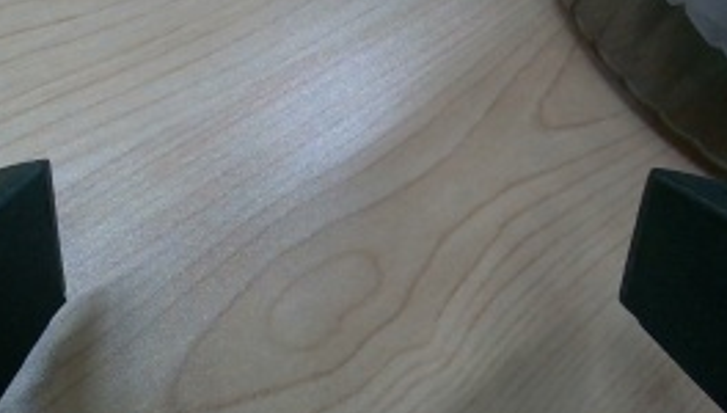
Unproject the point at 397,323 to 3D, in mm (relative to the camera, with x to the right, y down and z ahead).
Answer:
(6, 21, 111)

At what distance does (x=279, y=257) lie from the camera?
0.112 m

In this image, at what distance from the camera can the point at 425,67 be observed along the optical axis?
14.1 cm

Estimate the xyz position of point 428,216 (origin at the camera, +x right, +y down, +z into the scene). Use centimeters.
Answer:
(1.2, 0.2, 12.3)

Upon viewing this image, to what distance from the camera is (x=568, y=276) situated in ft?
0.404

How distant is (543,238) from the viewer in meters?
0.126

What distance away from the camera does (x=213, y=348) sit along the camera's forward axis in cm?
10.2

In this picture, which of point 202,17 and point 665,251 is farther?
point 202,17

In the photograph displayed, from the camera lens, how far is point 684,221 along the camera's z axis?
8.5cm

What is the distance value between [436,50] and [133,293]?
89mm

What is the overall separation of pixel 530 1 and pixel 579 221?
0.064m

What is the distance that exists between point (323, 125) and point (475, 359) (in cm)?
5.5

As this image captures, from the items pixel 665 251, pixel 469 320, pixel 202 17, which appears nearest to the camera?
pixel 665 251

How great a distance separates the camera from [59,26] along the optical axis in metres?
0.125

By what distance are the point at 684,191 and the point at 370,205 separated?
0.179ft

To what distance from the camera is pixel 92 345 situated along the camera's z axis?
97 mm

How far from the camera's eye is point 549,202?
130 mm

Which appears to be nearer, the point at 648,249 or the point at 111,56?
the point at 648,249

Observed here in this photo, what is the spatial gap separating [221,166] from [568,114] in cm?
8.1

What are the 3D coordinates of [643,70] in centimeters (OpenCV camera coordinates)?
(6.2, -3.1, 14.2)

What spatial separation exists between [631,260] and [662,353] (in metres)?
0.032

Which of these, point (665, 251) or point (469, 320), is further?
point (469, 320)

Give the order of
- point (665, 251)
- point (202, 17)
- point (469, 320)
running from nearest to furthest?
point (665, 251) < point (469, 320) < point (202, 17)
